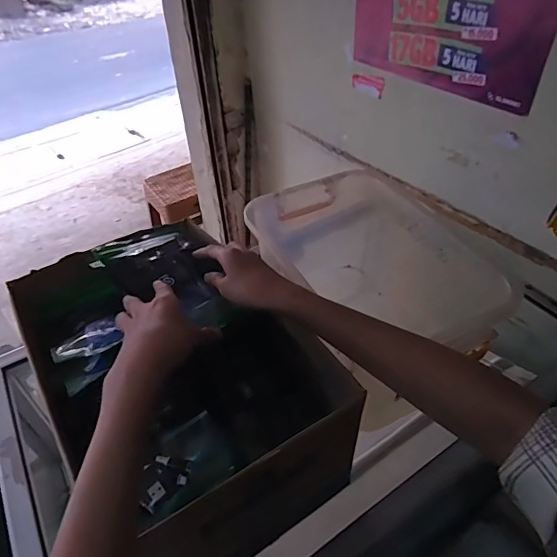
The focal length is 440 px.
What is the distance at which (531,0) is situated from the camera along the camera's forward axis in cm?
61.3

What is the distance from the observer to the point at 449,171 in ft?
2.878

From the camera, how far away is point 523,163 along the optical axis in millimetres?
739

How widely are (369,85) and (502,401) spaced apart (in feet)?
2.543

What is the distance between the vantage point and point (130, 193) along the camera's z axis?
258.2 centimetres

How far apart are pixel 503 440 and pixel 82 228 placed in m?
2.439

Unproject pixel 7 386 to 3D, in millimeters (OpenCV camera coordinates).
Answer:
(-382, 153, 619)

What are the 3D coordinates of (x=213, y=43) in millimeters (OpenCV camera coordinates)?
(-174, -631, 1180)

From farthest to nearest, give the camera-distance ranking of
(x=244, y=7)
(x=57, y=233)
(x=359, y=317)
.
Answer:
(x=57, y=233), (x=244, y=7), (x=359, y=317)

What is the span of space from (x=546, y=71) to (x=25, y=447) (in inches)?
34.42

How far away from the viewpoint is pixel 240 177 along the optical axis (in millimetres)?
1473

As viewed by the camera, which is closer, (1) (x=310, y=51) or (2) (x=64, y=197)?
(1) (x=310, y=51)

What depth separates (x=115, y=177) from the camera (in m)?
2.727

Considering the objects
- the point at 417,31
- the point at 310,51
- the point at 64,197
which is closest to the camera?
the point at 417,31

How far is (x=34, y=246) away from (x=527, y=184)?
228.9cm

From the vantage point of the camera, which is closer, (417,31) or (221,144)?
(417,31)

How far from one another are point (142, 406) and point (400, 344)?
0.681ft

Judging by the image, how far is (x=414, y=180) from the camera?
0.960m

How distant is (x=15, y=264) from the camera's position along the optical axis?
2189 millimetres

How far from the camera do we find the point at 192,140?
57.51 inches

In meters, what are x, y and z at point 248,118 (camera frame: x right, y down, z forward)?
(-0.091, -0.496, 1.360)

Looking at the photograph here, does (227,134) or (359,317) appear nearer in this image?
(359,317)

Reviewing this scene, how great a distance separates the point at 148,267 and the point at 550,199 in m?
0.661
